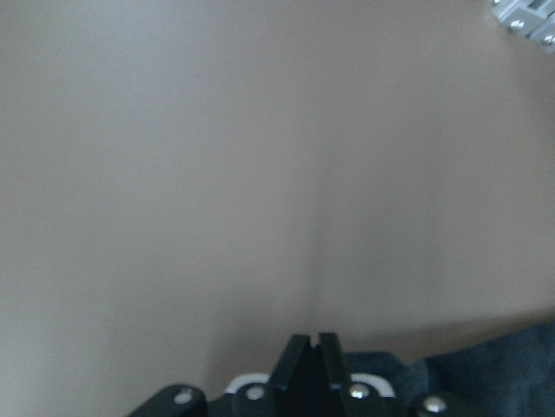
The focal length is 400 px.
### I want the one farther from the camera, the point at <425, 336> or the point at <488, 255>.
point at <488, 255>

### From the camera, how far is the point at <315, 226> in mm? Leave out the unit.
207

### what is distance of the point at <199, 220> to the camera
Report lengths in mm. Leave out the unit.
189

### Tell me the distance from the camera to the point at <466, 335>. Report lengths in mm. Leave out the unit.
210

